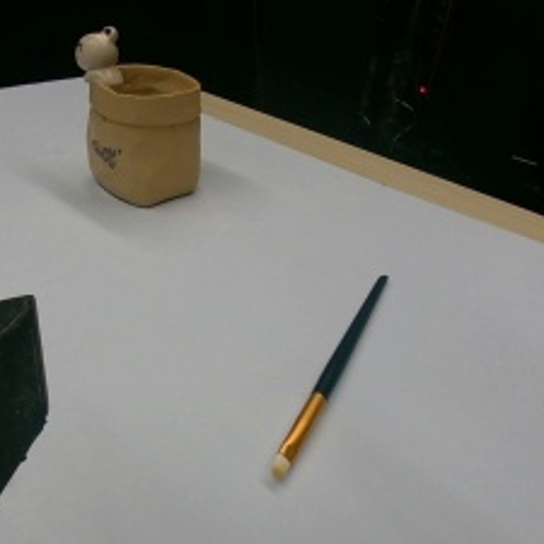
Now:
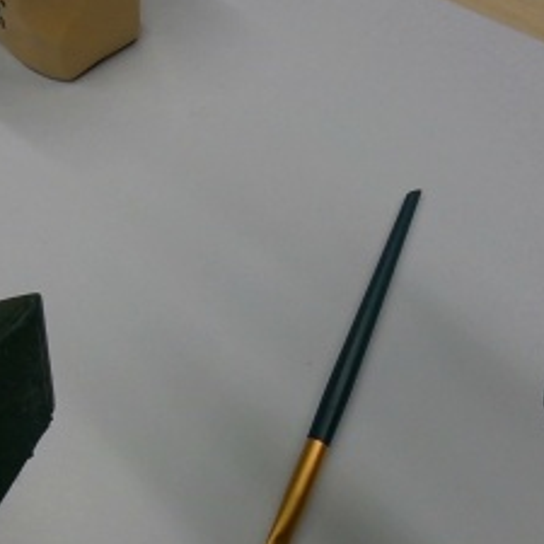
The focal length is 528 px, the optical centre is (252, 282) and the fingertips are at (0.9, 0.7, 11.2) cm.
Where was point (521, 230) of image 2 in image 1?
[460, 303]
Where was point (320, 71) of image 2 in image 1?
[318, 218]
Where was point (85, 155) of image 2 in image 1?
[154, 244]
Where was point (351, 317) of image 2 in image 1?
[341, 336]
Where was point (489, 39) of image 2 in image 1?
[433, 212]
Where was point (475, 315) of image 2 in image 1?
[431, 343]
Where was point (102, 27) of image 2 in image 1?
[178, 176]
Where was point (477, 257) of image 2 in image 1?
[430, 314]
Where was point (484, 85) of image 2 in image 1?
[430, 233]
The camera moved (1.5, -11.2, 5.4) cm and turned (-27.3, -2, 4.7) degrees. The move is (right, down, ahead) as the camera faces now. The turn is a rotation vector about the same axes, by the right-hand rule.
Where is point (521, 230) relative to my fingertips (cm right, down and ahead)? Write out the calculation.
In image 1: (460, 303)
Lens distortion: small
Corrected for the turn = (460, 303) rotated by (27.3, 2, -4.7) degrees = (497, 12)
Parallax in y = 12 - 230 = -218 px
Pixels from centre = 12 - 282 = -270 px
Depth = (focal length · move down - pixels from centre · move ahead) / parallax = (528 · (-11.2) - (-270) · 5.4) / (-218) = (-5913.6 - (-1458)) / (-218) = -4455.6 / (-218) = 20.4 cm
Right of the camera = (x - centre x) · depth / focal length = (521 - 252) · 20.4 / 528 = 10.4 cm
Down from the camera = (y - centre y) · depth / focal length = (230 - 282) · 20.4 / 528 = -2.0 cm
From the fingertips = (right, down, depth) - fingertips = (10.4, -2.0, 20.4) - (0.9, 0.7, 11.2) = (9.5, -2.7, 9.2) cm
Would the fingertips close on that exact spot? no
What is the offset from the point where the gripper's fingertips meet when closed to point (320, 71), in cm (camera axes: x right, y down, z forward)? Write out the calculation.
In image 1: (318, 218)
Lens distortion: small
Corrected for the turn = (318, 218) rotated by (27.3, 2, -4.7) degrees = (334, -86)
Parallax in y = -86 - 71 = -157 px
Pixels from centre = -86 - 282 = -368 px
Depth = (focal length · move down - pixels from centre · move ahead) / parallax = (528 · (-11.2) - (-368) · 5.4) / (-157) = (-5913.6 - (-1987.2)) / (-157) = -3926.4 / (-157) = 25.0 cm
Right of the camera = (x - centre x) · depth / focal length = (320 - 252) · 25.0 / 528 = 3.2 cm
Down from the camera = (y - centre y) · depth / focal length = (71 - 282) · 25.0 / 528 = -10.0 cm
From the fingertips = (right, down, depth) - fingertips = (3.2, -10.0, 25.0) - (0.9, 0.7, 11.2) = (2.3, -10.7, 13.8) cm
Would the fingertips close on that exact spot? no
